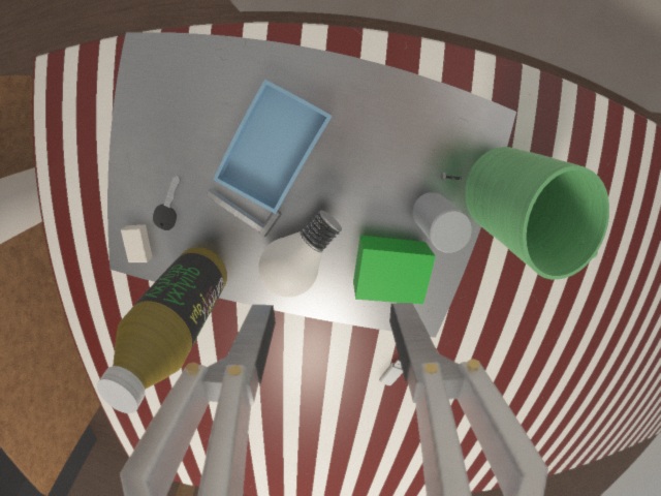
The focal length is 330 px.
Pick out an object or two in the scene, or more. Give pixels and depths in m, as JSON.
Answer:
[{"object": "cylinder", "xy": [442, 222], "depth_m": 0.245}, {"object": "mug", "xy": [554, 215], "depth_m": 0.263}, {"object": "bottle", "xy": [162, 328], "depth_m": 0.203}, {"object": "bolt", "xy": [449, 177], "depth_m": 0.287}, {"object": "bulb", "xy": [297, 257], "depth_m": 0.271}, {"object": "hex key", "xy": [245, 215], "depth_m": 0.297}]

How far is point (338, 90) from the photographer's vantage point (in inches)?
10.35

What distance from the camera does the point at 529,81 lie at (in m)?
0.254

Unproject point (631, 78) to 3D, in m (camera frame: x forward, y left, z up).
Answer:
(0.765, -1.116, 0.630)

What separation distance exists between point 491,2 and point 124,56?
875mm

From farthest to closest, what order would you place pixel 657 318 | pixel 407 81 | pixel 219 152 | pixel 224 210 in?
pixel 657 318
pixel 224 210
pixel 219 152
pixel 407 81

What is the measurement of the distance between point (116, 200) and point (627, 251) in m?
0.620

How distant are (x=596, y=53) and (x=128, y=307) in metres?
1.359

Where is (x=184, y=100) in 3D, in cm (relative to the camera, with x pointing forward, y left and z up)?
(26.2, 13.2, 13.3)

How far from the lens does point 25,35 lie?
2.920 ft

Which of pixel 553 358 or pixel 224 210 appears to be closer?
pixel 224 210

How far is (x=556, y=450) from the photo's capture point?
489 millimetres

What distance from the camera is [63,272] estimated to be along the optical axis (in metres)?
0.328

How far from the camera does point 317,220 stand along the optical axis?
272 mm

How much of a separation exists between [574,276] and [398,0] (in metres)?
0.887

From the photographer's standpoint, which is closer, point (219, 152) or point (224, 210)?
point (219, 152)

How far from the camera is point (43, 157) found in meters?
0.274

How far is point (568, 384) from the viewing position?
0.409 metres
